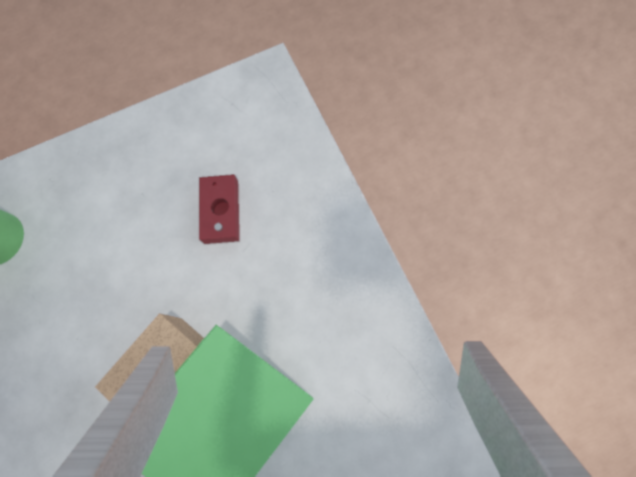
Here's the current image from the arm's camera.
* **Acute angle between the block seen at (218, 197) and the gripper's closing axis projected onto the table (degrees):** 87
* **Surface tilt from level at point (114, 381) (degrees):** 0
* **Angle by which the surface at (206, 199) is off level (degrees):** 1
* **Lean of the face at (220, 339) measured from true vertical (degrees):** 59
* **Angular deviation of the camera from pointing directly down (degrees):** 15
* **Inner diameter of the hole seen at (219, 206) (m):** 0.02
